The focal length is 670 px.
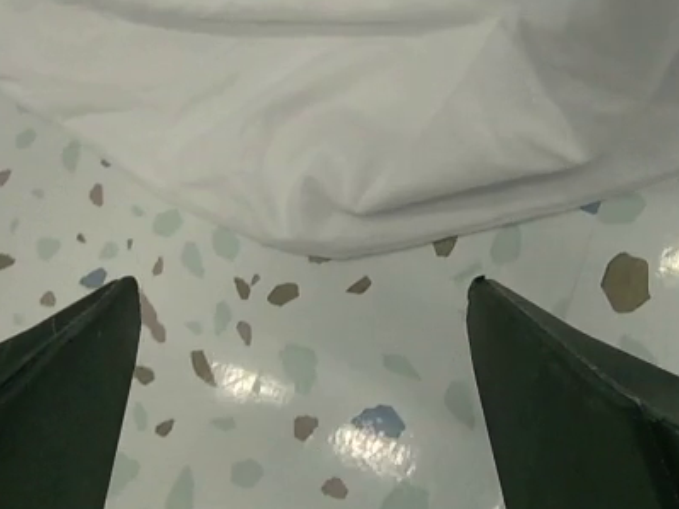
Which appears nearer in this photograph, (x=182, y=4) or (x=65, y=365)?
(x=65, y=365)

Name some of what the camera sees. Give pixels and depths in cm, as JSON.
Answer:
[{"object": "white folds", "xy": [313, 53], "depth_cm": 27.2}]

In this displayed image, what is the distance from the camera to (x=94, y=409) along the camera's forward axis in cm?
11.5

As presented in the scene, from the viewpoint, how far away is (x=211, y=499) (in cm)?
26.9

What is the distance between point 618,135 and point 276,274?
0.441ft

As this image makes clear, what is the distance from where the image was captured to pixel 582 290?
22.3 cm

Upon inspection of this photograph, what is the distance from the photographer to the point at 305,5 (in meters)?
0.28

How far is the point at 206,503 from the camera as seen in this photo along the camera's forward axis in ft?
0.88

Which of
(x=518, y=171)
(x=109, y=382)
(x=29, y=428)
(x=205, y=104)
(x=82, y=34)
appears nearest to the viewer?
(x=29, y=428)

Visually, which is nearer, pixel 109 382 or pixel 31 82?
pixel 109 382

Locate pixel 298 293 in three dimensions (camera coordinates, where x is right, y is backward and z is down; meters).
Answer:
(-0.016, -0.263, 0.015)

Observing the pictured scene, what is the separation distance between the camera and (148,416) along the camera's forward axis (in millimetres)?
285

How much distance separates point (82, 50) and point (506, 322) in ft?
0.91

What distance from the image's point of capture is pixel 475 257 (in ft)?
0.78

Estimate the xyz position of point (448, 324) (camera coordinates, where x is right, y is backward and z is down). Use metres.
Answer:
(0.038, -0.239, 0.024)

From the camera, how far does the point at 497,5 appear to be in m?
0.24

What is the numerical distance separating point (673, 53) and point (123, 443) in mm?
259

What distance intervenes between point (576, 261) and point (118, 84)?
0.22m
